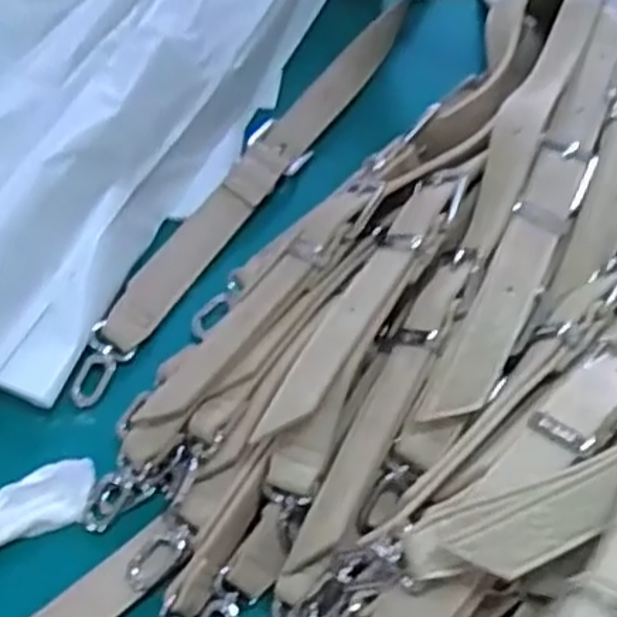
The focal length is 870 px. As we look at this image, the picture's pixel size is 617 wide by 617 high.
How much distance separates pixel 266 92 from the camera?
0.56 metres

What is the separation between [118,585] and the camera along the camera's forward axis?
1.261 feet

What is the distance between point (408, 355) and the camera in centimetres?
38.6

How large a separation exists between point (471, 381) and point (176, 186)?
0.22m

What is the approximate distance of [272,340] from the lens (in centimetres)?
40.9

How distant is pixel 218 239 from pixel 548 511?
0.839ft

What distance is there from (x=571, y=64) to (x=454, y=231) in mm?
116

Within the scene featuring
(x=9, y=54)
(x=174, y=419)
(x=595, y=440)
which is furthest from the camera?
(x=9, y=54)

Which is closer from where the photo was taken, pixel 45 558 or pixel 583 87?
pixel 45 558

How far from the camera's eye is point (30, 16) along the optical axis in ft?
1.51

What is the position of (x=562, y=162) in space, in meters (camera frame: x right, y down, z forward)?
(0.123, -0.071, 0.427)

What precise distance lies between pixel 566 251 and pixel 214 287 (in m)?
0.19

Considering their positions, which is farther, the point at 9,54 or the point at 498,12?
the point at 498,12

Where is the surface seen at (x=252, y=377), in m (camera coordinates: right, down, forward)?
(-0.026, 0.032, 0.403)

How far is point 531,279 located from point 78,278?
0.23 metres

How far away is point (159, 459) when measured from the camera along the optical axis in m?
0.41

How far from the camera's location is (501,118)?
431 millimetres

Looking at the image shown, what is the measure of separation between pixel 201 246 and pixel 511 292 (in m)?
0.19

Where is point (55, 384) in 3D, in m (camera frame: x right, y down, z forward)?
(-0.131, 0.039, 0.443)

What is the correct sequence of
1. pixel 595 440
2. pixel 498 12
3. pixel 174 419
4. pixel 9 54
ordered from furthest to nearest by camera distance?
pixel 498 12, pixel 9 54, pixel 174 419, pixel 595 440

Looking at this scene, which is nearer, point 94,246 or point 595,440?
point 595,440

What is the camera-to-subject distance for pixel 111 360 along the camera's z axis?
1.492ft

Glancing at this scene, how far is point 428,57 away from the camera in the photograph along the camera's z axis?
0.59 m
